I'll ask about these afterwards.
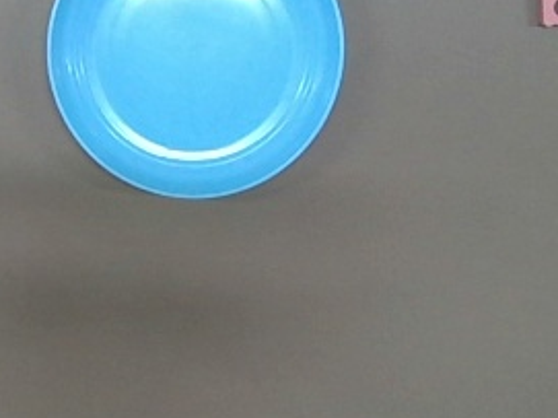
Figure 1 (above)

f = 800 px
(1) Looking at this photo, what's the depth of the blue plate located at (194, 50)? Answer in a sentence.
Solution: Relative to the camera, the blue plate located at (194, 50) sits at a depth of 0.539 m.
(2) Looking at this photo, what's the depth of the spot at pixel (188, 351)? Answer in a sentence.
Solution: In this image, the depth of the spot at pixel (188, 351) is roughly 0.592 m.
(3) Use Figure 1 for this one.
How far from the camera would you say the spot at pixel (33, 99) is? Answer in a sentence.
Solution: The depth of the spot at pixel (33, 99) is 0.532 m.
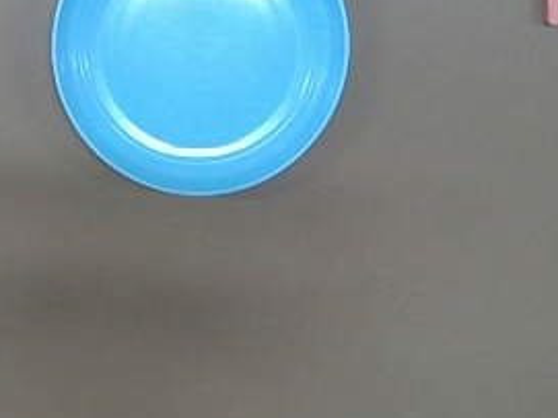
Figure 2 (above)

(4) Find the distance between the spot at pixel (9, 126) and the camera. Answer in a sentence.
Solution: Looking through the camera, the spot at pixel (9, 126) is about 0.534 m away.
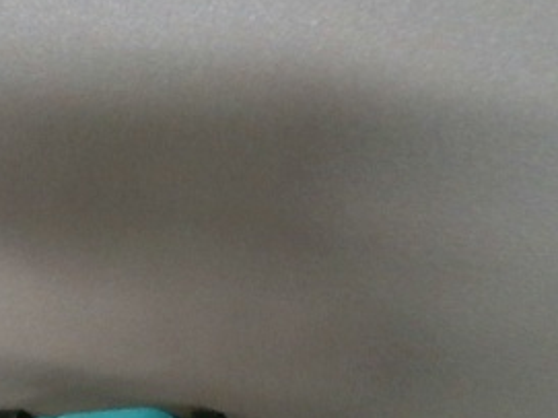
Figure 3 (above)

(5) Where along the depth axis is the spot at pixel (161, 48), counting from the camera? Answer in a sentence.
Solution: From the viewpoint of this photo, the spot at pixel (161, 48) is 0.138 m away.
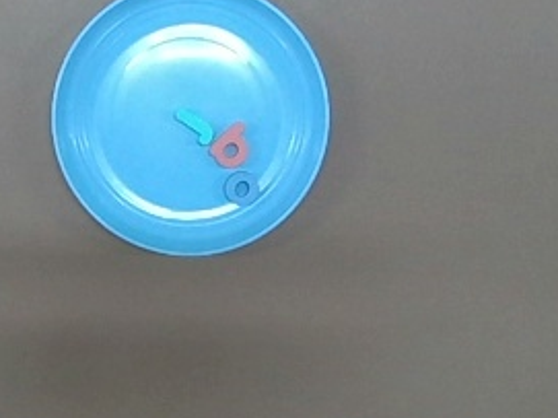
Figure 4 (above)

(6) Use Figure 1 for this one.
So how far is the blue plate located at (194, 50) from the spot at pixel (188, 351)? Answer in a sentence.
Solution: The vector from the blue plate located at (194, 50) to the spot at pixel (188, 351) has a length of 0.219 m.
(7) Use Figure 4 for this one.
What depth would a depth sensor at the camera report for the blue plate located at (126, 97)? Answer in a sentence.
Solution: In camera coordinates, the blue plate located at (126, 97) has a depth of 0.568 m.
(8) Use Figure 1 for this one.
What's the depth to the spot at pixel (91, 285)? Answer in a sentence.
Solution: The spot at pixel (91, 285) sits 0.569 m from the camera.
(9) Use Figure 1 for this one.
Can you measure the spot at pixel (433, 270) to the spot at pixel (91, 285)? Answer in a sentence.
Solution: In the real scene, the spot at pixel (433, 270) and the spot at pixel (91, 285) are separated by 0.249 m, point to point.
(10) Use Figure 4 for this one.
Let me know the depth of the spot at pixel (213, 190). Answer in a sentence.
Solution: The estimated depth of the spot at pixel (213, 190) from the camera is 0.588 m.
